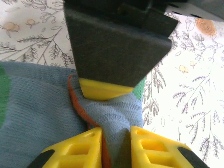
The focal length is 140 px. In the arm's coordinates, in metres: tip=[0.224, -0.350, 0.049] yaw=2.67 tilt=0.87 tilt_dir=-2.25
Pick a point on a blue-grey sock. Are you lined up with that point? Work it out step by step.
Blue-grey sock: pixel (38, 115)
Going straight down, the gripper lands at: (115, 134)
Offset right in the picture: about -0.058 m
Offset up in the picture: about 0.017 m
Picture right, in the arm's axes = (cos(yaw), sin(yaw)) = (cos(2.67), sin(2.67)) = (-0.891, 0.454)
Picture up, in the arm's axes = (-sin(yaw), cos(yaw)) = (-0.454, -0.891)
Move = offset right * picture right + offset up * picture up = -0.058 * (-0.891, 0.454) + 0.017 * (-0.454, -0.891) = (0.044, -0.041) m
Target = tip + move = (0.224, -0.350) + (0.044, -0.041) = (0.268, -0.391) m
Distance to move = sqrt(0.044^2 + (-0.041)^2) = 0.060 m
Lined up (within 0.02 m)? 0.060 >= 0.02, so no
